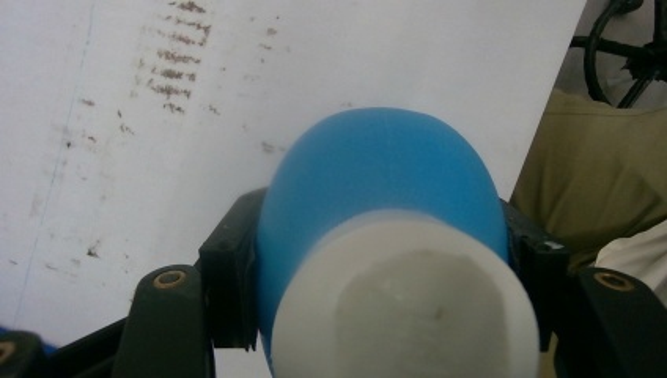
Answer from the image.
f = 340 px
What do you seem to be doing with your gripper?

Holding a blue and white object

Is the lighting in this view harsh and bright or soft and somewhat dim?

The lighting is soft and somewhat dim, with no harsh glare.

Which is closest to the camera between the white cap at column 409, row 303 and point column 175, row 49?

The white cap at column 409, row 303

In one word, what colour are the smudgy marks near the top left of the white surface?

Brown

